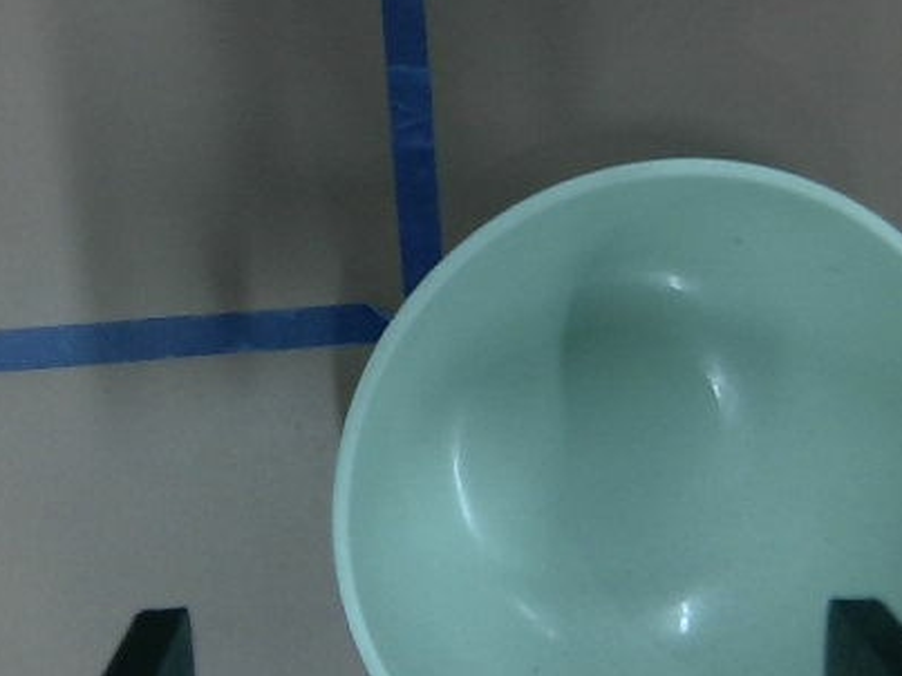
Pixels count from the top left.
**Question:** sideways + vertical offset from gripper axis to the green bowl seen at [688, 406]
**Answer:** right 5.0 cm, up 1.2 cm

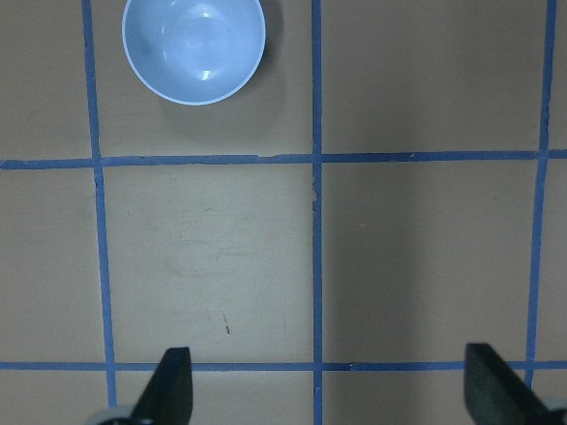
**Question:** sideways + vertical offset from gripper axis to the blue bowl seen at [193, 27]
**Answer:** left 11.4 cm, up 19.4 cm

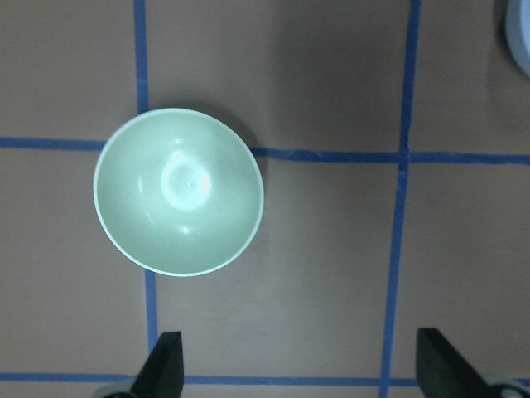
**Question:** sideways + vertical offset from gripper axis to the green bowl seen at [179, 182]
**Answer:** left 9.5 cm, up 5.2 cm

